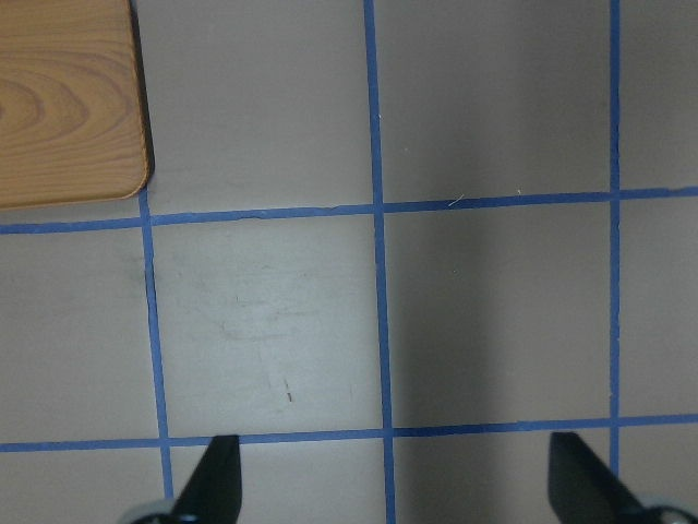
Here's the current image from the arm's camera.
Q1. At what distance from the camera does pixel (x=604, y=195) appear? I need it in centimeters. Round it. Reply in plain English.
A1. I'd say 51 centimetres.

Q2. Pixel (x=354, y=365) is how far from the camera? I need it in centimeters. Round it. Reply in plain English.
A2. 53 centimetres.

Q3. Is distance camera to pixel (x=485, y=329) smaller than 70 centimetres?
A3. yes

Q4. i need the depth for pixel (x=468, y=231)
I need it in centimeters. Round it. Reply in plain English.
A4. It's 52 centimetres away.

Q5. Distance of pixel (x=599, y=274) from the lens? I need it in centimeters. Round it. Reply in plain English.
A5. It's about 52 centimetres away.

